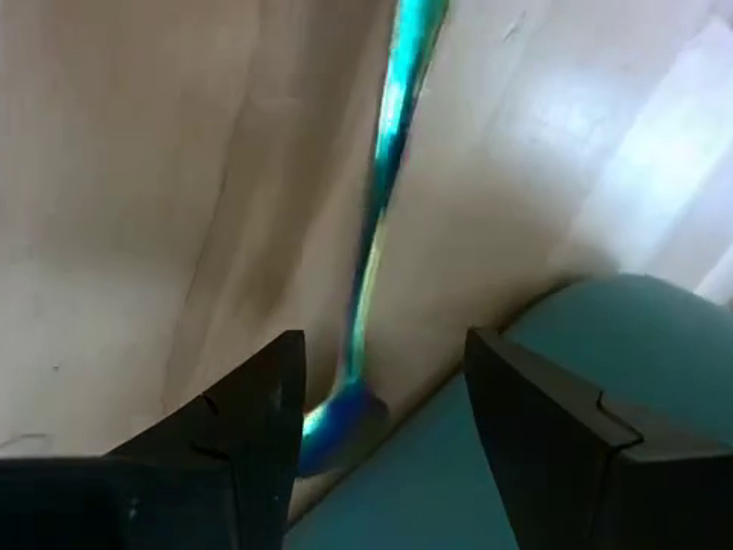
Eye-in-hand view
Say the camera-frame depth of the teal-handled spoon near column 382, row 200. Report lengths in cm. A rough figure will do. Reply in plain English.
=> Roughly 11 centimeters.
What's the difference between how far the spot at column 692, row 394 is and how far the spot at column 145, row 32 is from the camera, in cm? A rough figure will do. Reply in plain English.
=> By about 3 centimeters.
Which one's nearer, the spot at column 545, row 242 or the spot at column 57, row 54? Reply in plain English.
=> I'd say the spot at column 57, row 54.
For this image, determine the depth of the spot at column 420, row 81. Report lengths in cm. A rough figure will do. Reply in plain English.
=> Around 10 centimeters.
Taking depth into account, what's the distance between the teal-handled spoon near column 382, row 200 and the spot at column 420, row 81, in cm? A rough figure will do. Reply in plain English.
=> 3 centimeters or so.
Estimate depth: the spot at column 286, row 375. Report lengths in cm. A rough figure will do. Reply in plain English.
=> 8 centimeters, roughly.
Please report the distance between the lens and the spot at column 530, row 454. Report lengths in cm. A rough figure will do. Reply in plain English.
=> Maybe 8 centimeters.
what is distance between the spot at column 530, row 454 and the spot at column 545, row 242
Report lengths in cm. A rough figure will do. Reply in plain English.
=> Somewhere around 8 centimeters.
